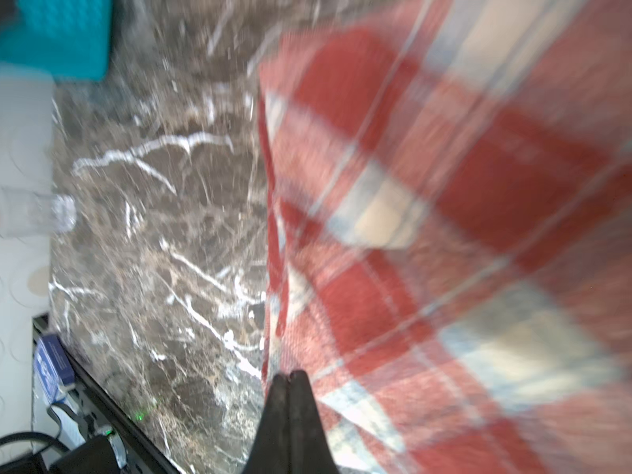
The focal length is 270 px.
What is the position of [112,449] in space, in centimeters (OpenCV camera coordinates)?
(-25.3, 24.7, 30.7)

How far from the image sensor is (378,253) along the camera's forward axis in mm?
151

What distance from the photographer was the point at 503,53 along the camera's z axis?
12.5cm

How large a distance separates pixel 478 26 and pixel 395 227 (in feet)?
0.30

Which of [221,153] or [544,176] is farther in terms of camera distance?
[221,153]

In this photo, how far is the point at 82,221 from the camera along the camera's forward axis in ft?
1.15

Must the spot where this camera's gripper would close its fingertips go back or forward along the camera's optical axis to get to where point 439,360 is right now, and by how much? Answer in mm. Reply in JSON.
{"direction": "forward", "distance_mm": 40}

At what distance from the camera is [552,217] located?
118 millimetres

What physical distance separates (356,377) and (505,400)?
0.07 metres

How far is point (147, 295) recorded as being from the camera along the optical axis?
0.29 metres

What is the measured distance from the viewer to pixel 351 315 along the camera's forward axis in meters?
0.15

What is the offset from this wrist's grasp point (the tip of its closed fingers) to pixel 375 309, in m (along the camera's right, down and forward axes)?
(0.042, -0.012, 0.056)

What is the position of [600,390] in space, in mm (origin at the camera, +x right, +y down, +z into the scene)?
(105, 53, 110)

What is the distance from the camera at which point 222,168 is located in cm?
23.3

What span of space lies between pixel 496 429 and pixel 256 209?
18.8 centimetres

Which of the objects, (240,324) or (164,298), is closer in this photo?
(240,324)

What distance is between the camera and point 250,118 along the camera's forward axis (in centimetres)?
21.6

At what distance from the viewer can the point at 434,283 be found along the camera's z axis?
0.14 meters

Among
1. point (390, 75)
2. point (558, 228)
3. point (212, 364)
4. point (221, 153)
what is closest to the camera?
point (558, 228)

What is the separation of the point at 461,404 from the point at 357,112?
0.14 meters

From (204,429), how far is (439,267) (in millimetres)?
277

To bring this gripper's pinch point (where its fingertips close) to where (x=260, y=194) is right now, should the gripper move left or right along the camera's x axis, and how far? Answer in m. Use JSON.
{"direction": "left", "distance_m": 0.036}

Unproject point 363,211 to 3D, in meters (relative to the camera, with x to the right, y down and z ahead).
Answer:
(0.025, -0.013, 0.147)

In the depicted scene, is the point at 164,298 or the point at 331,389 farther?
the point at 164,298

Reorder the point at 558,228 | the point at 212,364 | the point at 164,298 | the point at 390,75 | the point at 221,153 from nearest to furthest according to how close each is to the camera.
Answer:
the point at 558,228
the point at 390,75
the point at 221,153
the point at 212,364
the point at 164,298

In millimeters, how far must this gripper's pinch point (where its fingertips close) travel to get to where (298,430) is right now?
28

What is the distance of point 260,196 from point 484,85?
154 millimetres
